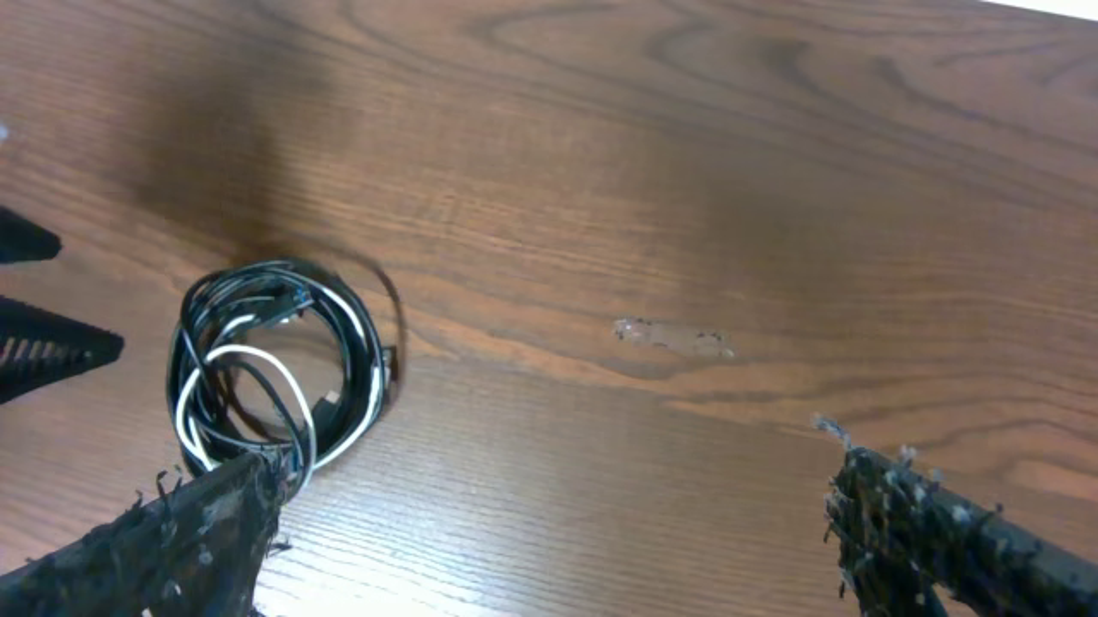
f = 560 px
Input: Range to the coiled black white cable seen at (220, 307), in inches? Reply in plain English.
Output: From the lens, the coiled black white cable seen at (220, 307) is about 14.3 in away.
